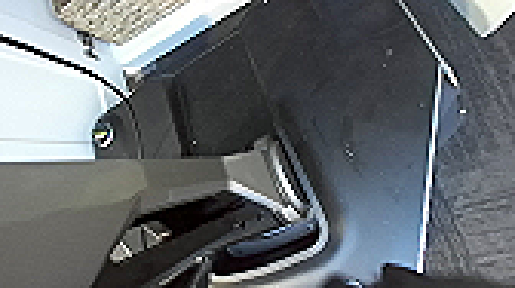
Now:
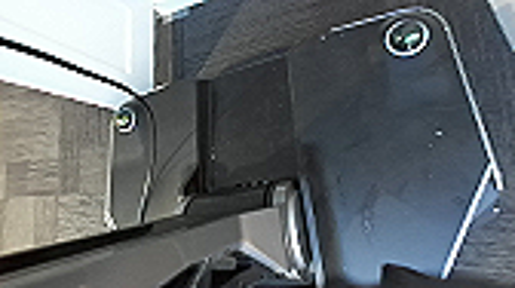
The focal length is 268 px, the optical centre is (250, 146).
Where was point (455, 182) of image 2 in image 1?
[415, 90]
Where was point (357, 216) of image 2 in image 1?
[338, 149]
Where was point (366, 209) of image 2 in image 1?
[345, 140]
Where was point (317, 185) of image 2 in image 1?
[295, 133]
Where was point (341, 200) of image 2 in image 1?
[321, 140]
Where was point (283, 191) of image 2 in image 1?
[263, 142]
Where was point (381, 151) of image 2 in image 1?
[344, 84]
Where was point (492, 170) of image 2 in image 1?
[443, 69]
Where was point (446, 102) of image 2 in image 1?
[388, 24]
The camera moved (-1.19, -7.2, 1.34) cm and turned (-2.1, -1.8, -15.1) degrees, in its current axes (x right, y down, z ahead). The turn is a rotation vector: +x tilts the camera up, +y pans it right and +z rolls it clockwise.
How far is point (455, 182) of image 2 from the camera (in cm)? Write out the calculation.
Match in image 1: (415, 90)
Lens distortion: small
Without the rotation = (415, 90) rotated by (2.1, 1.8, 15.1) degrees = (438, 126)
Disparity in y = 126 - 182 = -56 px
Pixels from centre = 126 - 146 = -20 px
Depth = (focal length × move down - pixels from centre × move ahead) / disparity = (268 × (-7.2) - (-20) × 1.34) / (-56) = (-1929.6 - (-26.8)) / (-56) = -1902.8 / (-56) = 34.0 cm
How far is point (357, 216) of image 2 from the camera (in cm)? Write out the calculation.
Match in image 1: (338, 149)
Lens distortion: small
Without the rotation = (338, 149) rotated by (2.1, 1.8, 15.1) degrees = (345, 163)
Disparity in y = 163 - 216 = -53 px
Pixels from centre = 163 - 146 = 17 px
Depth = (focal length × move down - pixels from centre × move ahead) / disparity = (268 × (-7.2) - 17 × 1.34) / (-53) = (-1929.6 - 22.78) / (-53) = -1952.38 / (-53) = 36.8 cm
